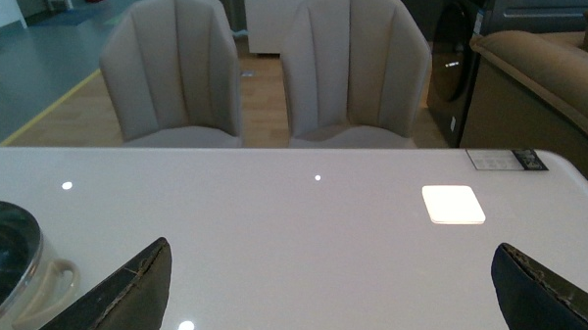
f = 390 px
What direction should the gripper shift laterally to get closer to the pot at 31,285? Left.
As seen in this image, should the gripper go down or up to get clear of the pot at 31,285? Up.
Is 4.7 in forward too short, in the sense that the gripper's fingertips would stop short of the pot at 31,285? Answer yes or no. Yes.
